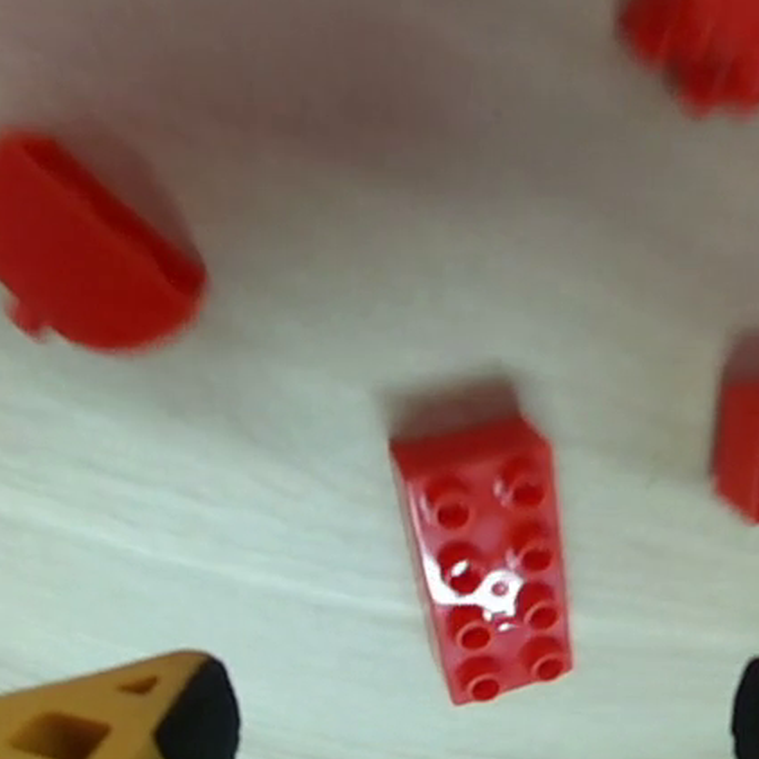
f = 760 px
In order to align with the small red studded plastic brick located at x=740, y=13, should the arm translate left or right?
Right.
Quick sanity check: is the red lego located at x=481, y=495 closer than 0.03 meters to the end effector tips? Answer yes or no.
No.
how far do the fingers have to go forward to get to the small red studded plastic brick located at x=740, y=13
About 8.6 centimeters.
